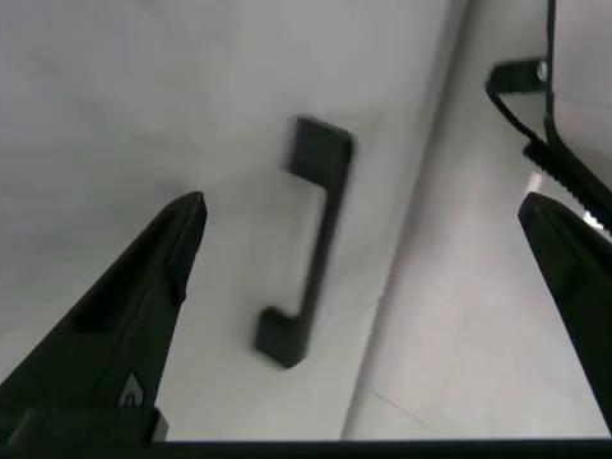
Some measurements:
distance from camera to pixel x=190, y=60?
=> It's about 19.0 centimetres away.
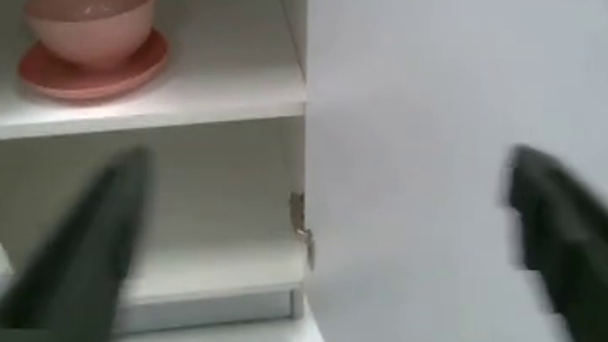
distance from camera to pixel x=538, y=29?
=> It's about 24.5 centimetres away.
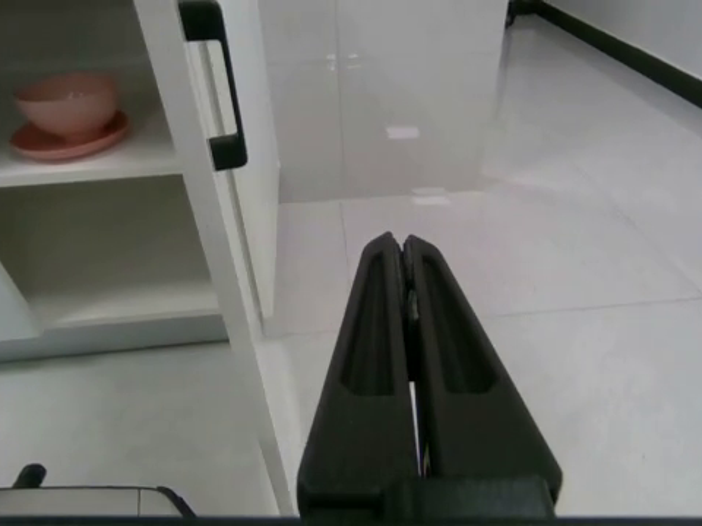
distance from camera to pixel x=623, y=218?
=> It's about 121.6 centimetres away.
